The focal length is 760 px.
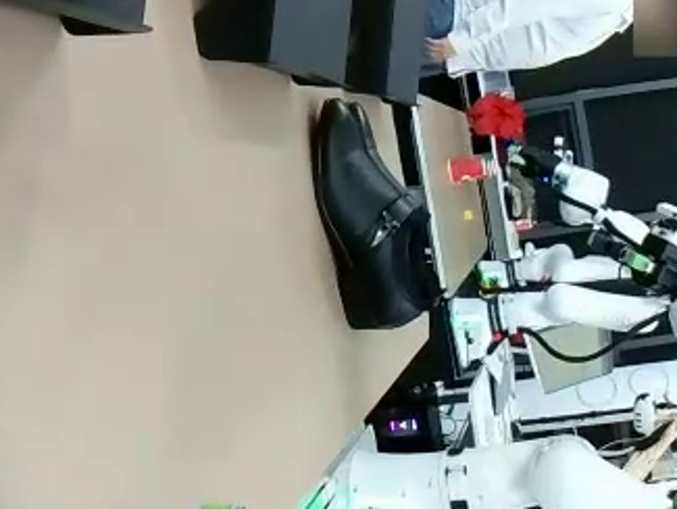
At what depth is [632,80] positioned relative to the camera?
4656 mm

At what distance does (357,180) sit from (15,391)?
54.9 centimetres

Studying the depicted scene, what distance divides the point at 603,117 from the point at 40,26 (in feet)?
15.959

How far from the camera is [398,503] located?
110.5cm

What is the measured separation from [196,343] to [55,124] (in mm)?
196

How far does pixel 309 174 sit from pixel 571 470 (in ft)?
1.918

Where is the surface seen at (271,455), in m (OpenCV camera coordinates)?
(-0.059, 0.166, 0.618)

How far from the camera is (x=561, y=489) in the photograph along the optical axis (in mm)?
1029

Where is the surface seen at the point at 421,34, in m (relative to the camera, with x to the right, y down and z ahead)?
(0.122, -0.343, 1.141)

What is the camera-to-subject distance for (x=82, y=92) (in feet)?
1.453

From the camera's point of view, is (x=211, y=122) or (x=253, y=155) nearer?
(x=211, y=122)

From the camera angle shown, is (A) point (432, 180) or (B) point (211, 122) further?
(A) point (432, 180)

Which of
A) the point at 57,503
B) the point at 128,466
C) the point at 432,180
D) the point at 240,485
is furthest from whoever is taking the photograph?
the point at 432,180

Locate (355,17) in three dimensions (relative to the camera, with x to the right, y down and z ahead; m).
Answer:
(0.016, -0.320, 0.994)

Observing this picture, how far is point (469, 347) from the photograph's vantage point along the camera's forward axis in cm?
231.6

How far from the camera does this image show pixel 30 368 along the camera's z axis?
1.193 feet

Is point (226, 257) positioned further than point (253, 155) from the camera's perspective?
No

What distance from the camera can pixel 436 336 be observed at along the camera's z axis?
216.3 cm

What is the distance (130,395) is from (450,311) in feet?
5.896

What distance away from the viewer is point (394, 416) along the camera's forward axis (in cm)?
283.5

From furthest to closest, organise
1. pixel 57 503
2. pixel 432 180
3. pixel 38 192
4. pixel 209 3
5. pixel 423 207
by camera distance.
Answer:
pixel 432 180 > pixel 423 207 > pixel 209 3 > pixel 38 192 > pixel 57 503

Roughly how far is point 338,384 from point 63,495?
0.470 meters

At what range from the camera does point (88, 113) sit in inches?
17.68
